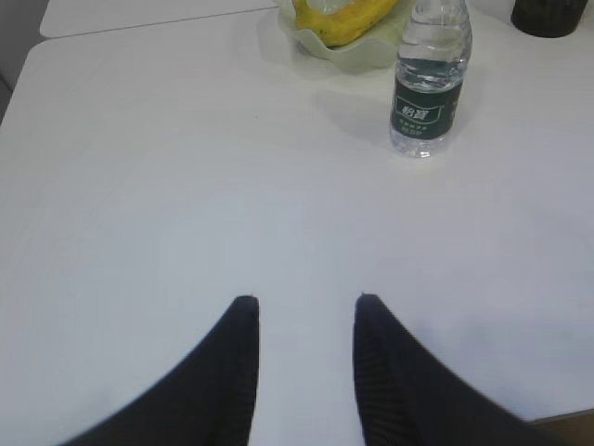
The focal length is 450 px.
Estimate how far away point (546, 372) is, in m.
0.32
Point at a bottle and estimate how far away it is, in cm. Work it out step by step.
Pixel: (427, 84)
Endpoints: (396, 67), (461, 84)
Apparent size = √((461 - 396)² + (84 - 67)²) = 67 px
Physical size ≈ 5.8 cm
Depth = focal length · physical size / apparent size = 450 · 5.8 / 67 = 39.0 cm
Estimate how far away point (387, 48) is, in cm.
53.2
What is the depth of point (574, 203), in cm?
40.6
